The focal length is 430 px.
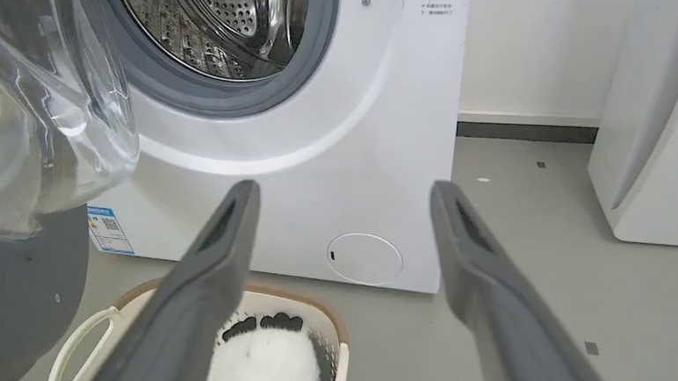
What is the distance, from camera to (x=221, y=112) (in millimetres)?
562

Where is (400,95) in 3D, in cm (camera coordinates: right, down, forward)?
(6.6, -10.6, 47.1)

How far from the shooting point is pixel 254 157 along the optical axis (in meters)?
0.590

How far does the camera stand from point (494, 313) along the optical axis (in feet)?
0.250

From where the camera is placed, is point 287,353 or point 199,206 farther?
point 199,206

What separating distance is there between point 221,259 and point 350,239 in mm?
548

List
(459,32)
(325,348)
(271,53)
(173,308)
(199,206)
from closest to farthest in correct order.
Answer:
(173,308) → (459,32) → (325,348) → (199,206) → (271,53)

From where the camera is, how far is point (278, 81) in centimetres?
51.4

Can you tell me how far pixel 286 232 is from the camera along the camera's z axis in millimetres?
649

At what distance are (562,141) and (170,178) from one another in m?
0.876

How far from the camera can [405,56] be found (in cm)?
44.2

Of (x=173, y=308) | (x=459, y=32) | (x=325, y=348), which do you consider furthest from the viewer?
(x=325, y=348)

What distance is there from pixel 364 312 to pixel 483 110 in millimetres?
575

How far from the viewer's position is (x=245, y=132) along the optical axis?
1.869 ft

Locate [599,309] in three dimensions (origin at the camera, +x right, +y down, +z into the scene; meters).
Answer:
(0.397, 0.181, 0.665)

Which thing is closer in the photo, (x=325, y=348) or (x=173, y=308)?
(x=173, y=308)

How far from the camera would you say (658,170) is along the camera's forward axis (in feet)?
2.109

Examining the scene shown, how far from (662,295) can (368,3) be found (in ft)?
2.101

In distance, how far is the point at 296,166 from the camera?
56.5 centimetres

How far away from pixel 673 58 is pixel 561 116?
1.322 ft

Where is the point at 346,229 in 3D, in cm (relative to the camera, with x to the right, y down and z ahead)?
(1.0, 5.4, 62.0)

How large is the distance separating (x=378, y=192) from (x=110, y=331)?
369 millimetres

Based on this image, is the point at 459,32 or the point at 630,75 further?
the point at 630,75
